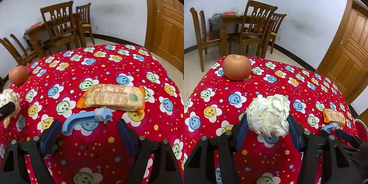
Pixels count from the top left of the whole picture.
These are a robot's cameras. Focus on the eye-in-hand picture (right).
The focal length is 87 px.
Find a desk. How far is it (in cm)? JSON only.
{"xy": [256, 88], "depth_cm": 20.8}
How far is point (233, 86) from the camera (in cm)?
19.6
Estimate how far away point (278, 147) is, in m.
0.130
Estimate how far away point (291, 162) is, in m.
0.113
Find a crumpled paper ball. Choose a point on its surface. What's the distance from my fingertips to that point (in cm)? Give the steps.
Where the fingertips would meet: at (268, 116), depth ≈ 13.1 cm
Crumpled paper ball: at (268, 114), depth ≈ 9.7 cm
Ahead = object depth - fingertip depth = 9.7 - 13.1 = -3.4 cm
Right of the fingertips ≈ 0.0 cm
Down from the fingertips ≈ -1.1 cm
Straight-line distance = √(ahead² + right² + down²) = √((-3.4)² + 0.0² + (-1.1)²) = 3.6 cm
